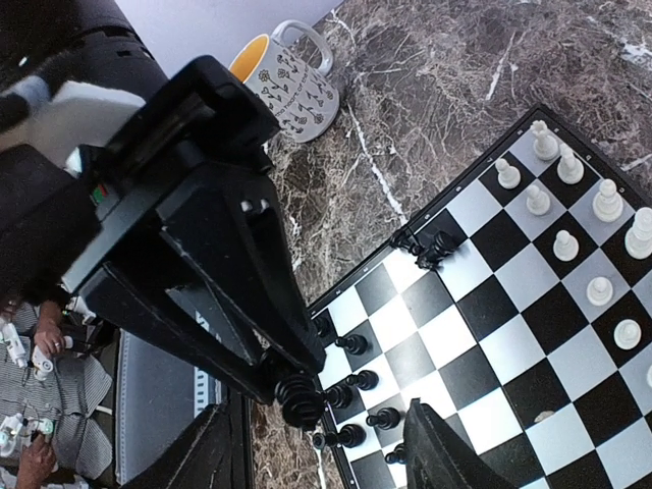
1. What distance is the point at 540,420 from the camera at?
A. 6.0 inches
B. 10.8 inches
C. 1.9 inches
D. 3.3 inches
A
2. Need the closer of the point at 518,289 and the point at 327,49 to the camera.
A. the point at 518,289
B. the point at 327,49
A
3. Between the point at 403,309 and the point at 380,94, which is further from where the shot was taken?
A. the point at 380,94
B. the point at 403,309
A
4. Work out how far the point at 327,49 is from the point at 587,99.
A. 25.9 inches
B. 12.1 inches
B
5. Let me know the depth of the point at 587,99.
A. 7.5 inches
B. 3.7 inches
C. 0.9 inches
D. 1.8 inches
A
